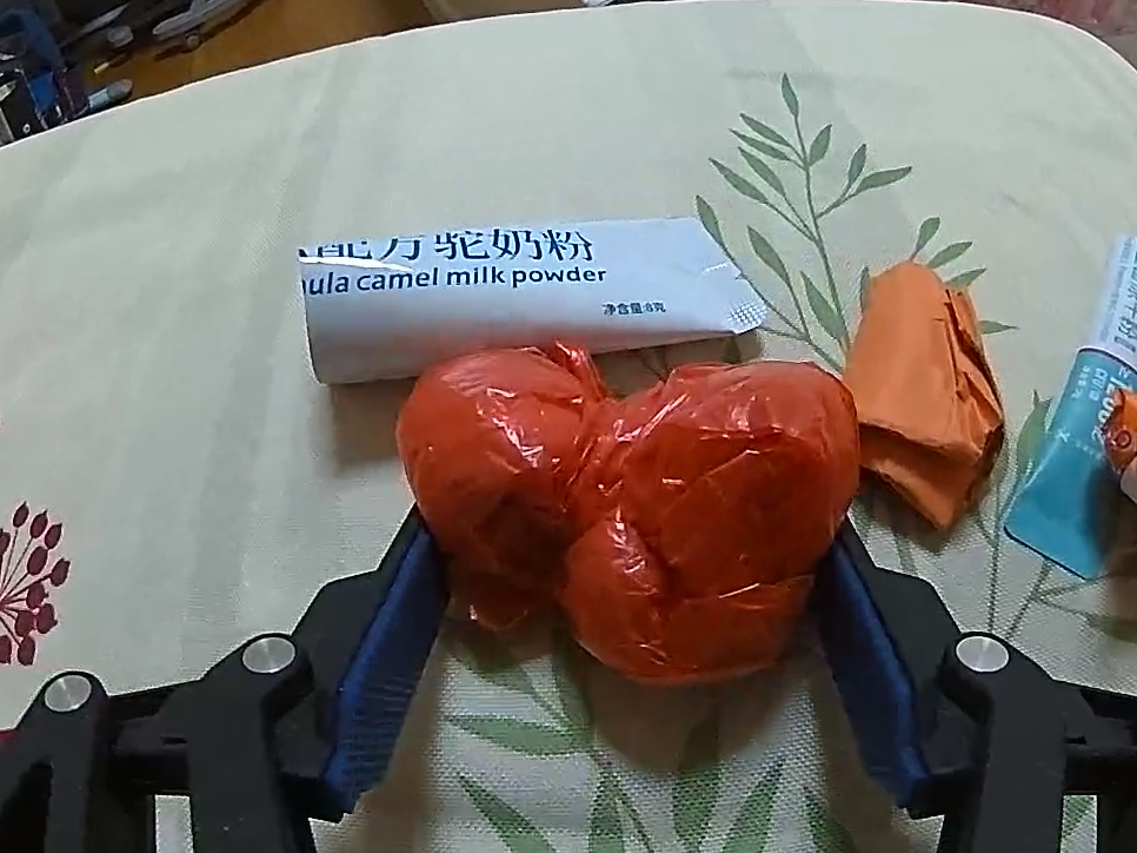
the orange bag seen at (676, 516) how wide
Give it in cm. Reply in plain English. Maybe 3.8 cm.
